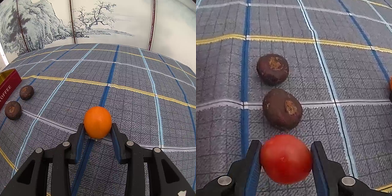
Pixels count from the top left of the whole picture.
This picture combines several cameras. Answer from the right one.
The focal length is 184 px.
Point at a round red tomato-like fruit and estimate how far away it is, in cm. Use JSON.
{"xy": [286, 159], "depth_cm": 9.7}
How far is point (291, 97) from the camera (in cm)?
17.5
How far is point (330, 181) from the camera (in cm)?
7.4
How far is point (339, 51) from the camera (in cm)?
26.5
